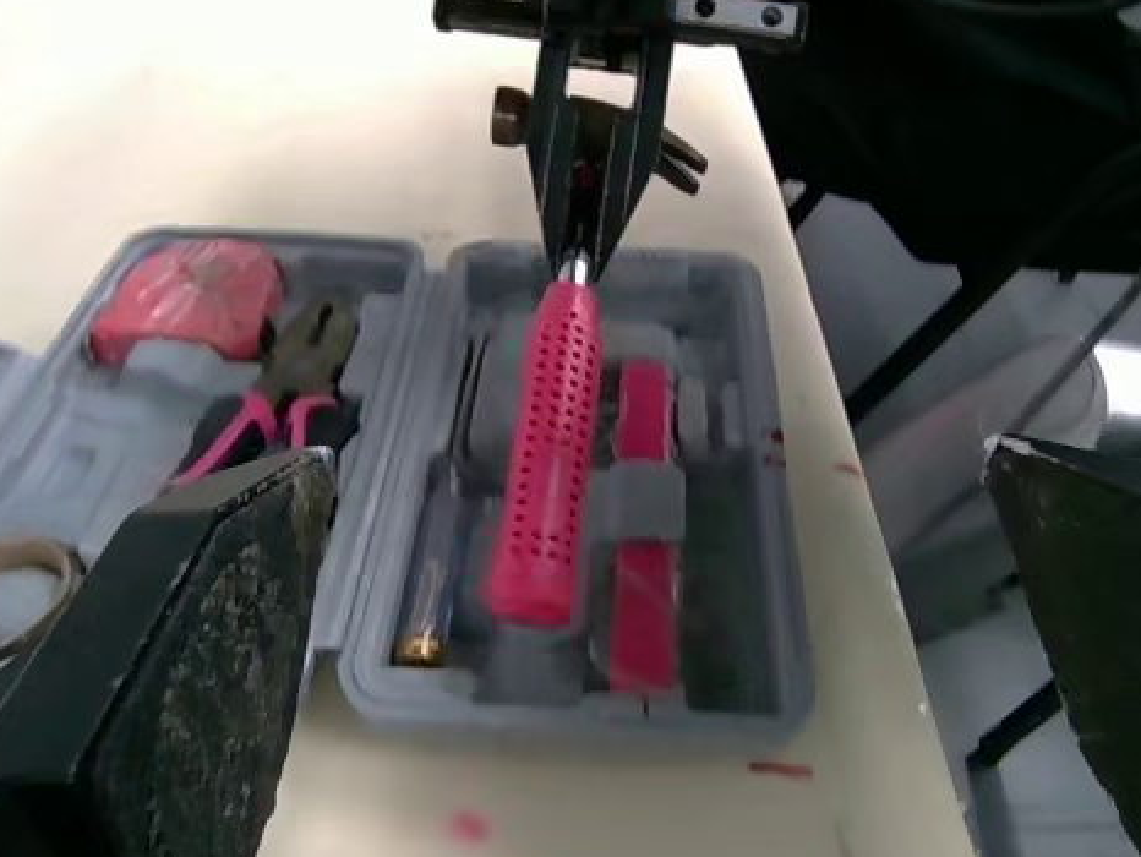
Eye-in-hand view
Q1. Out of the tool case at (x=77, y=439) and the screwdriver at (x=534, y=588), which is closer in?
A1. screwdriver

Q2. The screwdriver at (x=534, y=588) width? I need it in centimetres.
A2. 2.0

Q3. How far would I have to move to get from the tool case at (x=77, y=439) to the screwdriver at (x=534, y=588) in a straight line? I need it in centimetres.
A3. 16.9

